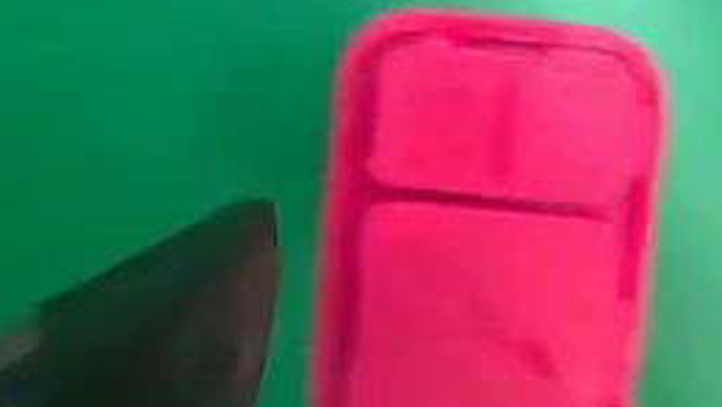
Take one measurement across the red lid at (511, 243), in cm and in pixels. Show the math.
Real size ≈ 4.4 cm
Edges: (324, 225), (649, 257)
Size in pixels = √((649 − 324)² + (257 − 225)²) = 327 px
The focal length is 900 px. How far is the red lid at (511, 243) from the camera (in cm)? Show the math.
Depth = focal length × real size / size in pixels = 900 × 4.4 / 327 = 12.1 cm
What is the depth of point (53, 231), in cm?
20.1
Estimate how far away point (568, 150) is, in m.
0.117
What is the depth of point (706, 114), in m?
0.207
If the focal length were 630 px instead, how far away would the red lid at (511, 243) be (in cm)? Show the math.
Depth = focal length × real size / size in pixels = 630 × 4.4 / 327 = 8.5 cm
